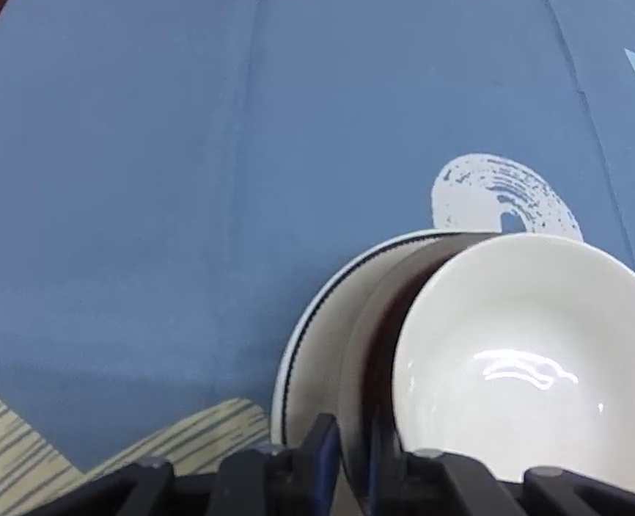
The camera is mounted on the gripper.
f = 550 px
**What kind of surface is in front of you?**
A blue surface with a printed pattern.

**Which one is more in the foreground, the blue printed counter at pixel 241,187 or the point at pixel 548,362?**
The point at pixel 548,362.

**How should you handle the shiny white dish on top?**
Grip it gently by the rim and lift it slowly, so it doesn't slip or knock the dishes beneath it.

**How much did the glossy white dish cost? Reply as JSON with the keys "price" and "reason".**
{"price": null, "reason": "The photo doesn't show what the dish cost."}

